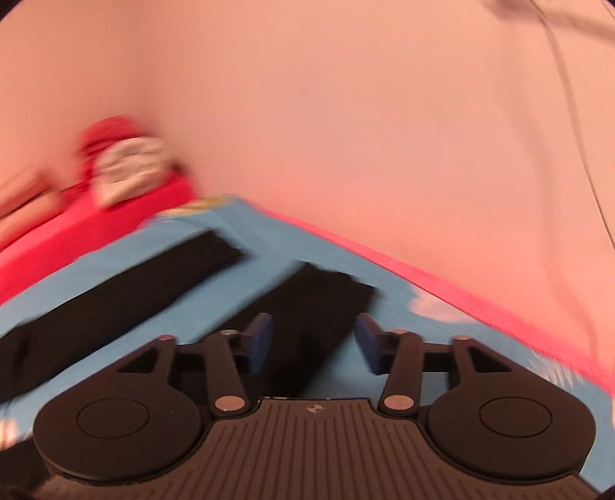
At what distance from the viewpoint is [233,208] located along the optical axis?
0.43m

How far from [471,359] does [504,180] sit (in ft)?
0.87

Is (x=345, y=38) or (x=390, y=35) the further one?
(x=345, y=38)

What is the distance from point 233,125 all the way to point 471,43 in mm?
511

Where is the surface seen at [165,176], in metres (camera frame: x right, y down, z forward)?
(-0.486, -0.239, 0.837)

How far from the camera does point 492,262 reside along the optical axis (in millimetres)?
296

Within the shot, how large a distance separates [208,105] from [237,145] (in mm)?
175

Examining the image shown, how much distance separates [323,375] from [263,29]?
549 mm

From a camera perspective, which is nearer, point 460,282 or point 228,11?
point 460,282

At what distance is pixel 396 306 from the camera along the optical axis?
0.26 meters

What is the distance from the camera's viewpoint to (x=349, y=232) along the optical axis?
0.45 m

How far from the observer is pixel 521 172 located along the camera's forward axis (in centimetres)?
23.8

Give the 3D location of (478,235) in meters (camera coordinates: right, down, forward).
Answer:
(0.195, -0.016, 0.300)

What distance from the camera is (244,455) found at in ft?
0.14

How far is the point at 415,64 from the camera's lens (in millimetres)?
274

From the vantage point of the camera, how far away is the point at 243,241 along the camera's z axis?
1.181ft

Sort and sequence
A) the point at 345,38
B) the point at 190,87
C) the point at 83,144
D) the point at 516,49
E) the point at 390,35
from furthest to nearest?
the point at 83,144, the point at 190,87, the point at 345,38, the point at 390,35, the point at 516,49

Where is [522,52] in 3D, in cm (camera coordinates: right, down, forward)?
(21.5, -20.3, 18.1)

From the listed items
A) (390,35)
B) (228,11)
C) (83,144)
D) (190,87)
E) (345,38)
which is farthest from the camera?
(83,144)

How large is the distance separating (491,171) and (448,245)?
109 millimetres

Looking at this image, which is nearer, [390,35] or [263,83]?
[390,35]

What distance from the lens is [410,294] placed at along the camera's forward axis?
26.8 cm

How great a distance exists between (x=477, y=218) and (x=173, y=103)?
3.165 ft
